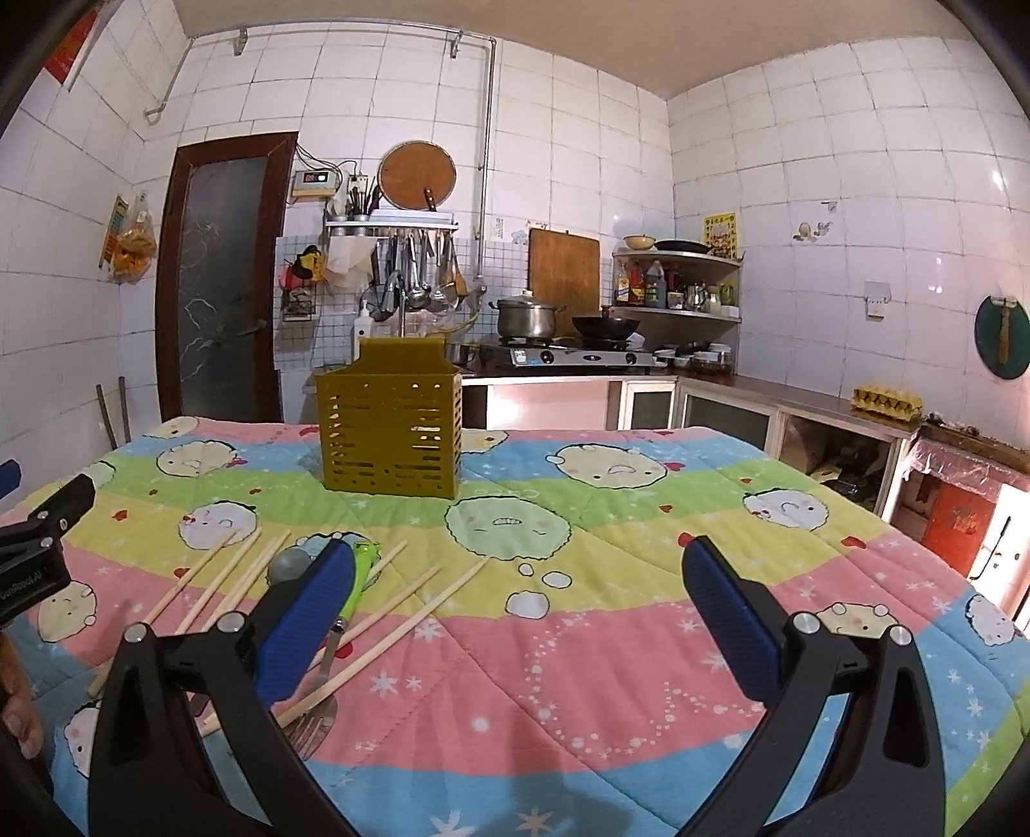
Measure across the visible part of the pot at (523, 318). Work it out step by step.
Real size ≈ 18.3 cm
Edge pixels: (524, 338), (527, 293)
Size in the image = √((527 − 524)² + (338 − 293)²) = 45 px
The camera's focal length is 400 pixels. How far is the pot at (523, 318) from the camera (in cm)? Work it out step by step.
Distance = focal length × real size ÷ size in the image = 400 × 18.3 ÷ 45 = 162.7 cm
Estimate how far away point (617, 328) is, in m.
1.672
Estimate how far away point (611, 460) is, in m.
0.509
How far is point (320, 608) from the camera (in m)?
0.081
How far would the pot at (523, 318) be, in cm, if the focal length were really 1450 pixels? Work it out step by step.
Distance = focal length × real size ÷ size in the image = 1450 × 18.3 ÷ 45 = 589.7 cm
